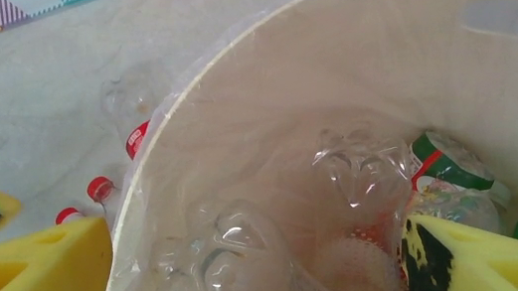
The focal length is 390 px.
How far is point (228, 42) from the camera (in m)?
0.185
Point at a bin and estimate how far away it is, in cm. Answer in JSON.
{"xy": [450, 44], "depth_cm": 20.8}
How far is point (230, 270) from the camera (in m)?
0.158
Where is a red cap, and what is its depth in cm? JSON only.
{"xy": [99, 188], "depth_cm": 49.0}
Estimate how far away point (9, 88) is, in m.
0.687
